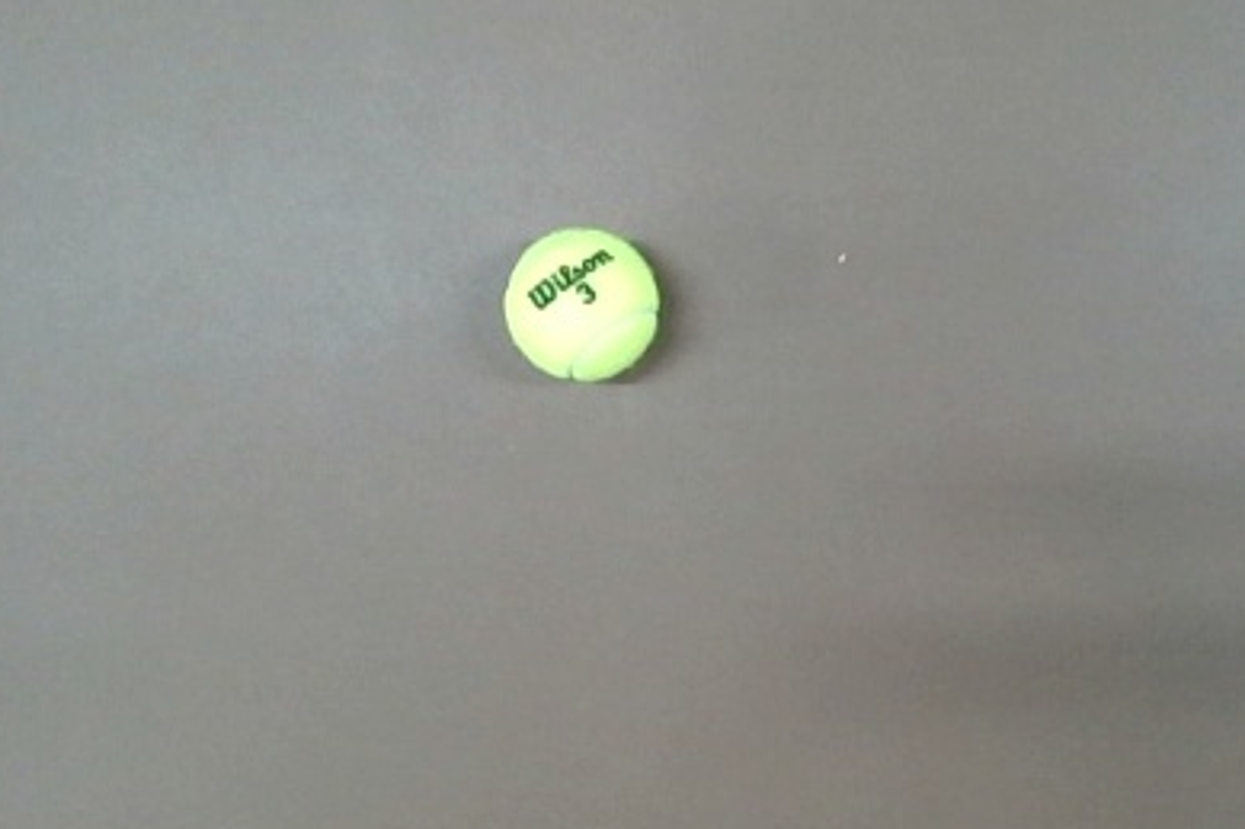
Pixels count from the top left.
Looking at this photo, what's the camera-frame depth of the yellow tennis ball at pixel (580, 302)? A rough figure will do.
536 mm
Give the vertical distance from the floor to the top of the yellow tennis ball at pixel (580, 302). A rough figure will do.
59 mm
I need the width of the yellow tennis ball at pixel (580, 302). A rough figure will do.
66 mm
